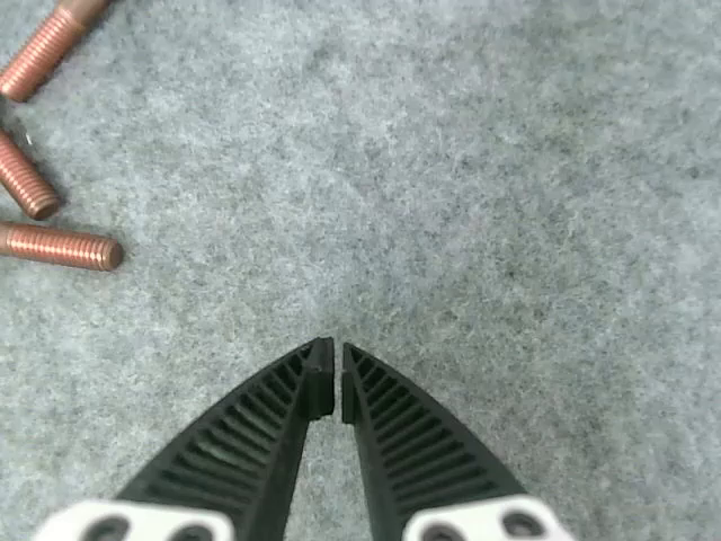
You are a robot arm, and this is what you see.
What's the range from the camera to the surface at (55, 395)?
Relative to the camera, the surface at (55, 395) sits at a depth of 5.5 inches.
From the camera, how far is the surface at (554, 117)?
The surface at (554, 117) appears at a camera distance of 5.7 inches.
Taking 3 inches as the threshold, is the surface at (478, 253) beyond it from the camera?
Yes.
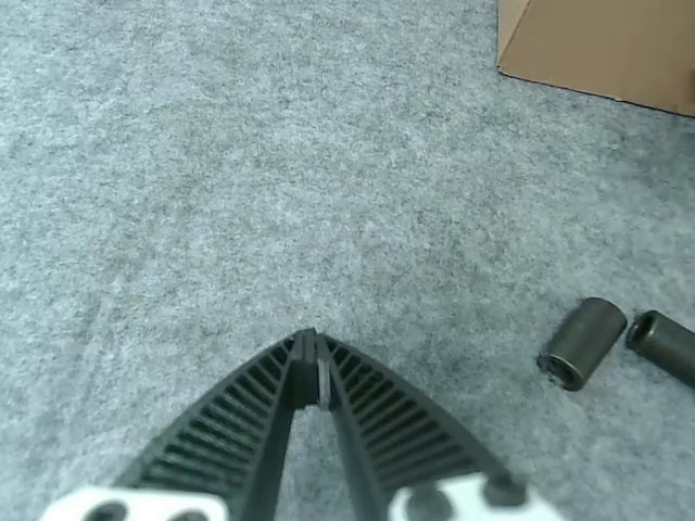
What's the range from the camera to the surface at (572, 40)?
Relative to the camera, the surface at (572, 40) sits at a depth of 9.4 inches.
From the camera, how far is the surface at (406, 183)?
The surface at (406, 183) appears at a camera distance of 8.7 inches.
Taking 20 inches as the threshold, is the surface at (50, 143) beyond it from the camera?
No.
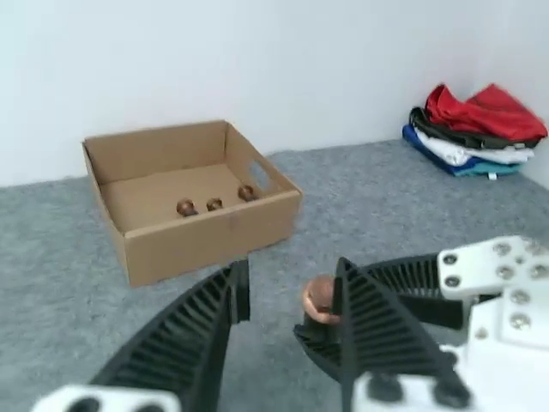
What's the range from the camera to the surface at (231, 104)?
Relative to the camera, the surface at (231, 104) sits at a depth of 22.1 inches.
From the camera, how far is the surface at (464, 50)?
The surface at (464, 50) appears at a camera distance of 27.6 inches.
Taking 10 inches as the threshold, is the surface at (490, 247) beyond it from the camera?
No.
